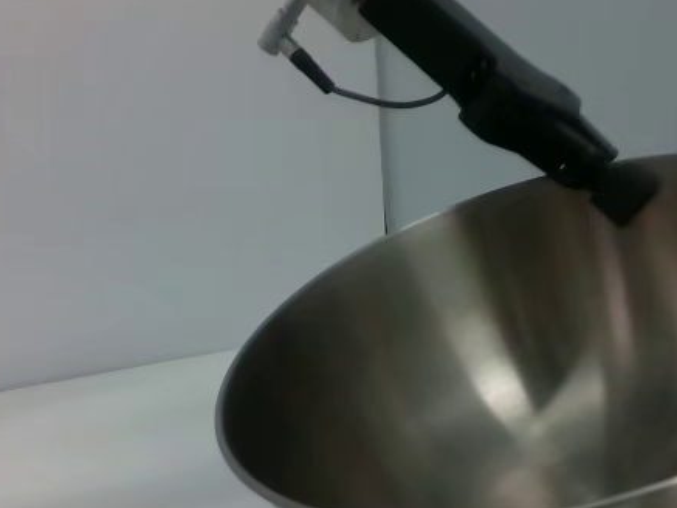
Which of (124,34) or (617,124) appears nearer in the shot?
(617,124)

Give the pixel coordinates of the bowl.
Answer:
[567, 449]

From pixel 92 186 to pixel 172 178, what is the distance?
7.2 cm

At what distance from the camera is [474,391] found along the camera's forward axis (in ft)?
1.35

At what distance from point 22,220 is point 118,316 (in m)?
0.12

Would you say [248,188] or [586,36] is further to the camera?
[248,188]

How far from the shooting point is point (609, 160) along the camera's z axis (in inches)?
15.19

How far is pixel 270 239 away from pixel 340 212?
0.266 ft

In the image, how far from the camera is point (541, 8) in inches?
29.80

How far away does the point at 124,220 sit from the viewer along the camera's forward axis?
0.85 metres

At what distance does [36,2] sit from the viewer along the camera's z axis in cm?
80.0

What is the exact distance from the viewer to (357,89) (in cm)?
95.3

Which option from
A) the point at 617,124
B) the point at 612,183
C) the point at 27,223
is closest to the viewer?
the point at 612,183

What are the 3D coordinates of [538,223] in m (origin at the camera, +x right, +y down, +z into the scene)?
(0.090, -0.014, 0.418)

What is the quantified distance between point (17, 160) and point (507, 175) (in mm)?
413

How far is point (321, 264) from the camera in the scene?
95.0 cm

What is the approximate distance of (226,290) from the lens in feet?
2.96

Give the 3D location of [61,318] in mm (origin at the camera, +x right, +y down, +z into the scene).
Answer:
(-240, 56, 833)
